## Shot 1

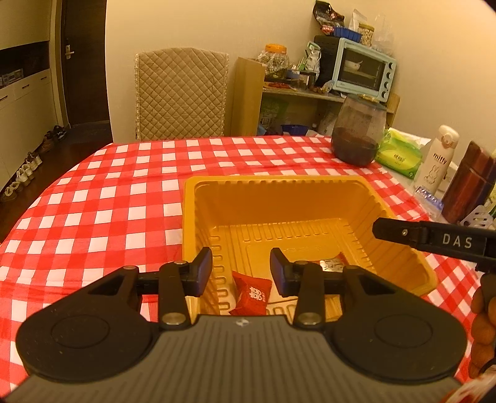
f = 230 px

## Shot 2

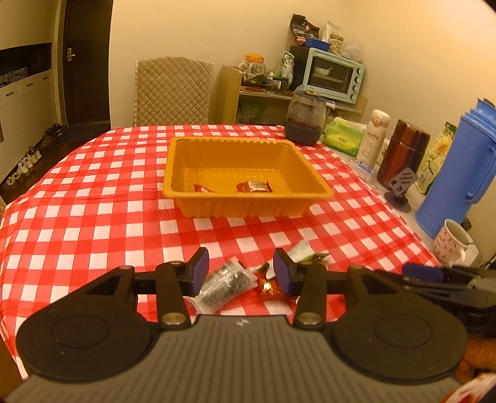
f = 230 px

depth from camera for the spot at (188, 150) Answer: ~47.3 centimeters
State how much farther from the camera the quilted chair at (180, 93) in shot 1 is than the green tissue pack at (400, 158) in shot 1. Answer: ~43.3 centimeters
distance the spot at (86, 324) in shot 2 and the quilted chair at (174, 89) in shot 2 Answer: ~127.5 centimeters
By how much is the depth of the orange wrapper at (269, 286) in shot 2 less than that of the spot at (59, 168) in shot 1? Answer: 140.7 centimeters
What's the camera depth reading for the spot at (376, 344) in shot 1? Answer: ~4.3 centimeters
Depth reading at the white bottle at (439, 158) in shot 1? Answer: ~39.3 centimeters
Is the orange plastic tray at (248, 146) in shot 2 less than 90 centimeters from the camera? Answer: Yes
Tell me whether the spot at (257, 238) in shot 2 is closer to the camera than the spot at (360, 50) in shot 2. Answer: Yes
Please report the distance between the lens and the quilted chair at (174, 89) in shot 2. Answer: ~112.2 centimeters
